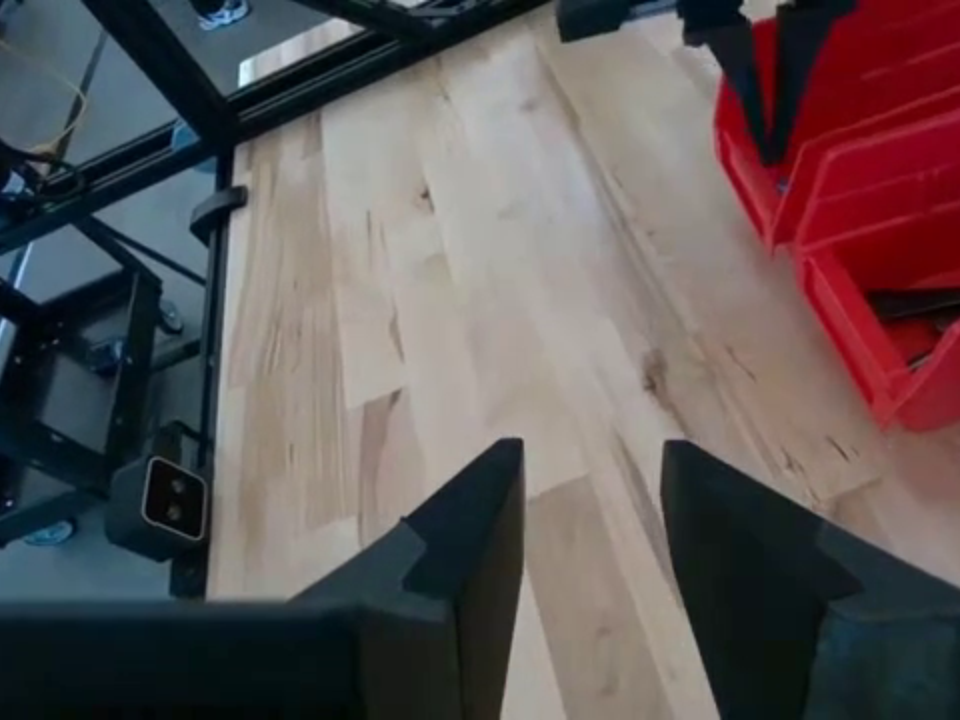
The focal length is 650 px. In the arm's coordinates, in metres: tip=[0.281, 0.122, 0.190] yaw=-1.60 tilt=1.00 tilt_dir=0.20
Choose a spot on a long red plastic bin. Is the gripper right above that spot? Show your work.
Long red plastic bin: at (915, 59)
Going straight down, the gripper lands at: (728, 665)
Error right in the image ≈ 0.153 m
Error up in the image ≈ 0.294 m
Image right, in the arm's axes = (cos(yaw), sin(yaw)) = (cos(-1.60), sin(-1.60)) = (-0.029, -1.000)
Image up, in the arm's axes = (-sin(yaw), cos(yaw)) = (1.000, -0.029)
Move = error right × image right + error up × image up = 0.153 × (-0.029, -1.000) + 0.294 × (1.000, -0.029) = (0.290, -0.162) m
Goal = tip + move = (0.281, 0.122) + (0.290, -0.162) = (0.571, -0.040) m
Length of the move = √(0.290² + (-0.162)²) = 0.332 m
Lined up (within 0.02 m)? 0.332 ≥ 0.02, so no
